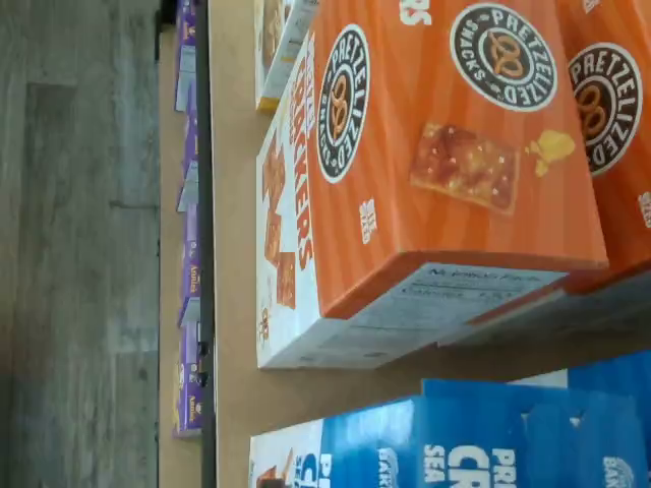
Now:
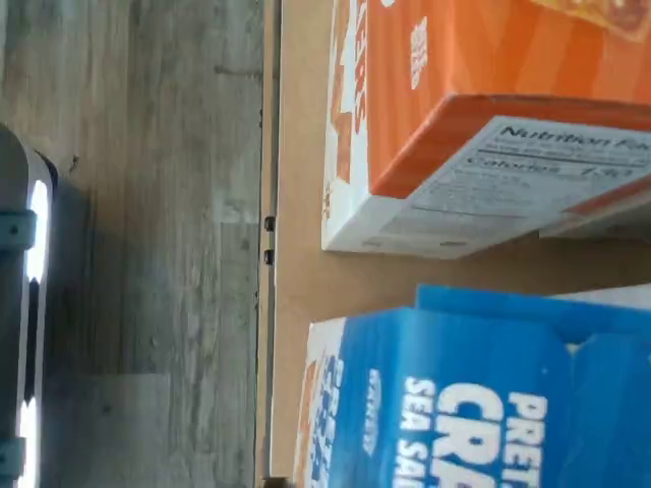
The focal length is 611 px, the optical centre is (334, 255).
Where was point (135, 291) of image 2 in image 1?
[22, 432]
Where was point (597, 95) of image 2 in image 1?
[489, 249]
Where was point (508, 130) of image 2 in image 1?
[433, 271]
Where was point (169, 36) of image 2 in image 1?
[63, 172]
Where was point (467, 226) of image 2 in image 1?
[390, 338]
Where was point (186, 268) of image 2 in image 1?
[79, 403]
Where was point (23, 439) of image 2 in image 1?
out of view
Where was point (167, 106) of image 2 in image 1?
[60, 239]
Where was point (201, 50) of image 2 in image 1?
[96, 185]
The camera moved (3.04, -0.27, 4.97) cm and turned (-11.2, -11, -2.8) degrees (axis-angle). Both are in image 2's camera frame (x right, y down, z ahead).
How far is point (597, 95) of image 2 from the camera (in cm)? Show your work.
In image 1: (489, 249)
Lens distortion: small
Without the rotation = (489, 249) rotated by (11.2, 11, 2.8) degrees = (630, 134)
Shift in y = 134 - 95 = 39 px
Pixels from centre = 134 - 255 = -121 px
Depth = (focal length * move down - pixels from centre * move ahead) / shift = (611 * (-0.27) - (-121) * 4.97) / 39 = (-164.97 - (-601.37)) / 39 = 436.4 / 39 = 11.2 cm
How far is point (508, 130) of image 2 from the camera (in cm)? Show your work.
In image 1: (433, 271)
Lens distortion: small
Without the rotation = (433, 271) rotated by (11.2, 11, 2.8) degrees = (564, 156)
Shift in x = 564 - 508 = 56 px
Pixels from centre = 564 - 334 = 230 px
Depth = (focal length * move right - pixels from centre * move ahead) / shift = (611 * 3.04 - 230 * 4.97) / 56 = (1857.44 - 1143.1) / 56 = 714.34 / 56 = 12.8 cm
